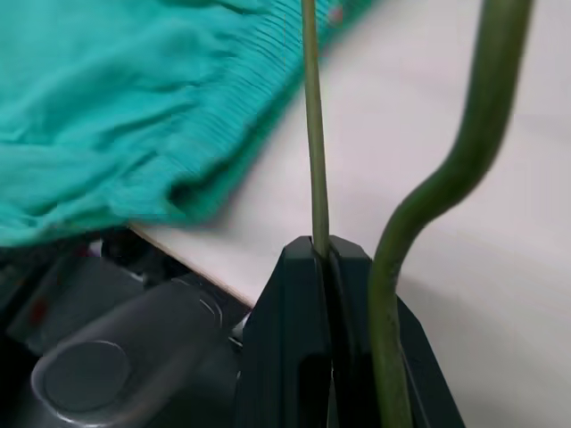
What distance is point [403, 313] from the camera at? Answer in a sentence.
It's 66 millimetres away.

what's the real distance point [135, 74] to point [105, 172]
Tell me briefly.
About 47 millimetres, straight-line.

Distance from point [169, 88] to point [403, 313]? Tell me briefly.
~136 millimetres

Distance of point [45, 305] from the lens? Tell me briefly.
Somewhere near 816 millimetres.

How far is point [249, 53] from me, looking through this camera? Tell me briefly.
146 millimetres from the camera.

